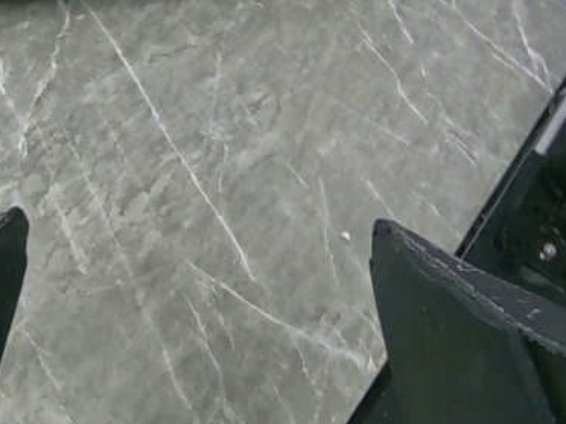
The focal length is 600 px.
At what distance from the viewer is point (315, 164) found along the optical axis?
495 mm

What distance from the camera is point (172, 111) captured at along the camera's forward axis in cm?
49.3

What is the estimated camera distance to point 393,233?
13.6 centimetres

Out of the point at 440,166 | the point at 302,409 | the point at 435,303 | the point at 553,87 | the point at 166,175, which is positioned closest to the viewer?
the point at 435,303

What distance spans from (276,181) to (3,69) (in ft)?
0.83

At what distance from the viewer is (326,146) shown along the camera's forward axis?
50.7 centimetres

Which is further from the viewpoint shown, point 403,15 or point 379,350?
point 403,15

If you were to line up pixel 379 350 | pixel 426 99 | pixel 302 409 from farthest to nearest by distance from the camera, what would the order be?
pixel 426 99
pixel 379 350
pixel 302 409

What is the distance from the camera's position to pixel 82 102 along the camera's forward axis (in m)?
0.48

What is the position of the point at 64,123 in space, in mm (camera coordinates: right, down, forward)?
(-177, -71, 465)

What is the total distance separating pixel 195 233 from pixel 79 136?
0.414 ft

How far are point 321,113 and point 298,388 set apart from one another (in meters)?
0.24

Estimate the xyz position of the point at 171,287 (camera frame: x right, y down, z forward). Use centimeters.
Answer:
(-7.8, 5.3, 41.6)

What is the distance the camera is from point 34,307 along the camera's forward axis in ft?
1.27

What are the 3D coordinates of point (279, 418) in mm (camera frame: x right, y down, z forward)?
(-3, 130, 389)

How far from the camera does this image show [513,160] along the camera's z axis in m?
0.54

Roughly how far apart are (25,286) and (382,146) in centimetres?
30.8

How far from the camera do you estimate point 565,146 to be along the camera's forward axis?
1.668 feet

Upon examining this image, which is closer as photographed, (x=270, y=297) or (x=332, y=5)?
(x=270, y=297)

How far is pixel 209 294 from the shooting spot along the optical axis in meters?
0.42

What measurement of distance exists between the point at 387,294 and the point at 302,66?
0.44 m

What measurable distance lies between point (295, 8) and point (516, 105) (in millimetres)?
232

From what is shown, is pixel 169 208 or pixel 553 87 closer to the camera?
pixel 169 208
